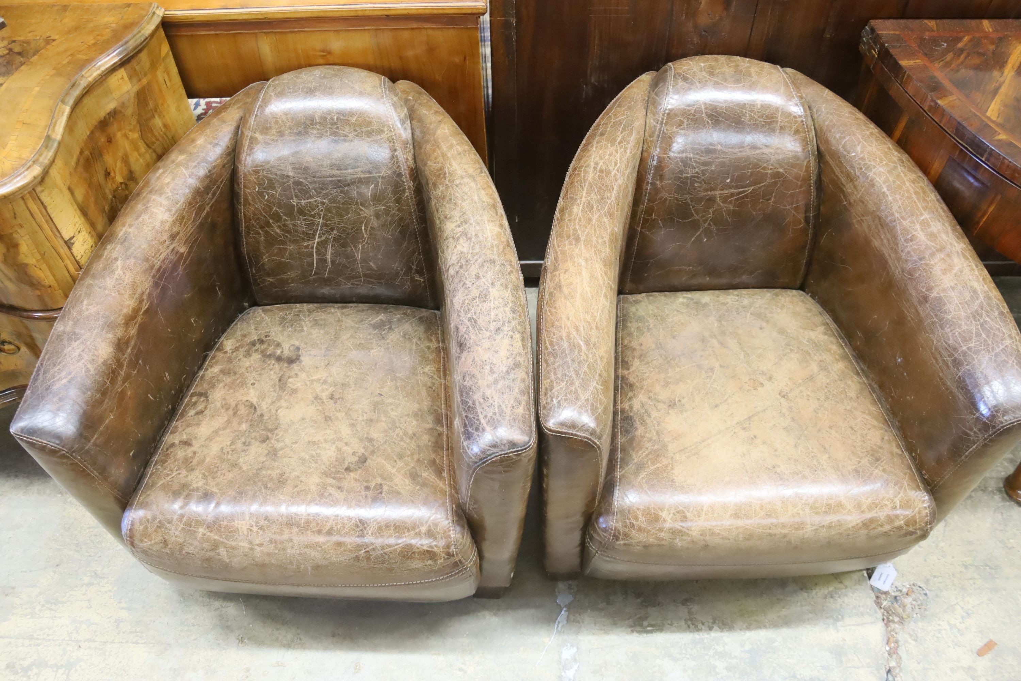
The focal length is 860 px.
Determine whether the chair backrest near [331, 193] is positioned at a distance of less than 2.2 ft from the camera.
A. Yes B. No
B. No
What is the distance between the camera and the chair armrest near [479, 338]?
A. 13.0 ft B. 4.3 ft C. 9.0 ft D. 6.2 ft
B. 4.3 ft
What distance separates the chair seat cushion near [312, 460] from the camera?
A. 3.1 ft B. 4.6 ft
B. 4.6 ft
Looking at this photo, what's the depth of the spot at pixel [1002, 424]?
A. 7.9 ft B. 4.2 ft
B. 4.2 ft
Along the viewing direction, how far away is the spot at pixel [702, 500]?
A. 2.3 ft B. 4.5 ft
B. 4.5 ft
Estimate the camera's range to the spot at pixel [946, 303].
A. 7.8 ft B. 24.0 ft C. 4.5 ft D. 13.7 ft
C. 4.5 ft
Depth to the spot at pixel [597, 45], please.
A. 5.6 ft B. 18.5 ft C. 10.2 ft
A. 5.6 ft
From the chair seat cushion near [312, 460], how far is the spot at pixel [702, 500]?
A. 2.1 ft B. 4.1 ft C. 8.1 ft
A. 2.1 ft
